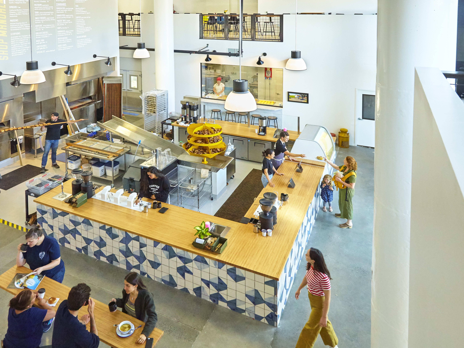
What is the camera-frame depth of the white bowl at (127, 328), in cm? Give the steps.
Edges: (120, 332), (131, 322)
True span parallel to the image plane ≈ 13.7 cm
Span in the image = √((131 − 120)² + (332 − 322)²) = 15 px
Focal length ≈ 380 px
Distance from the camera = focal length × true span ÷ span in the image = 380 × 13.7 ÷ 15 = 347.1 cm
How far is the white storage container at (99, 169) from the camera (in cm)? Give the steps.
Edges: (98, 161), (98, 176)
True span parallel to the image plane ≈ 35.8 cm
Span in the image = 176 − 161 = 15 px
Distance from the camera = focal length × true span ÷ span in the image = 380 × 35.8 ÷ 15 = 906.9 cm
